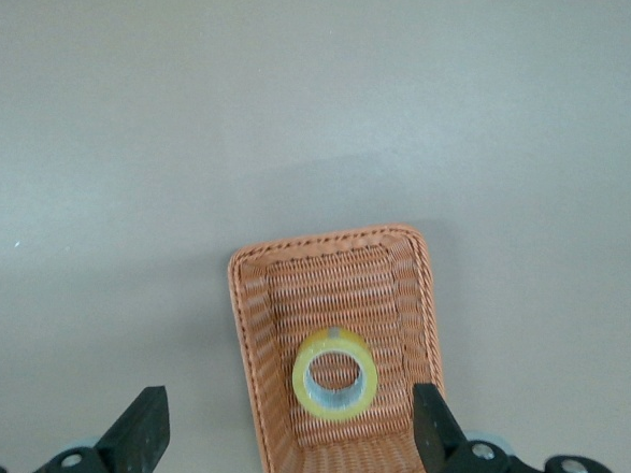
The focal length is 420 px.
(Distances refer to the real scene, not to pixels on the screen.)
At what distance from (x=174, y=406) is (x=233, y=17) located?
0.534 meters

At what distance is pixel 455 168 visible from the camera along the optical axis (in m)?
0.537

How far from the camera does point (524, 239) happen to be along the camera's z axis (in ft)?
1.781

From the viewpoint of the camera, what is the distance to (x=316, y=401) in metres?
0.549

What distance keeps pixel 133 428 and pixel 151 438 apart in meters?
0.014

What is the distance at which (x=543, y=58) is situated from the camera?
0.514 meters

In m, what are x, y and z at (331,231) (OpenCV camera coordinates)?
(0.020, -0.006, 0.512)

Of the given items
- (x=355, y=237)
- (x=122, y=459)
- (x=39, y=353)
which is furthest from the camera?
(x=39, y=353)

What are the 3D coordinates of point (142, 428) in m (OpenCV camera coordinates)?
(-0.053, 0.059, 0.126)

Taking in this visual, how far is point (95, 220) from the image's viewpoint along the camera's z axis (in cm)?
56.9

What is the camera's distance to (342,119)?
1.760 feet

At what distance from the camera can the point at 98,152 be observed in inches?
21.88

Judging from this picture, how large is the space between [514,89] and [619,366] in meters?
0.398

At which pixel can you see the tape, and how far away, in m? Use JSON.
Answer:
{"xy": [338, 409], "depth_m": 0.546}

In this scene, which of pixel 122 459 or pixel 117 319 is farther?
pixel 117 319

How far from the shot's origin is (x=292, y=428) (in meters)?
0.592

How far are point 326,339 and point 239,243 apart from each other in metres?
0.171

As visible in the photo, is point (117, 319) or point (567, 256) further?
point (117, 319)
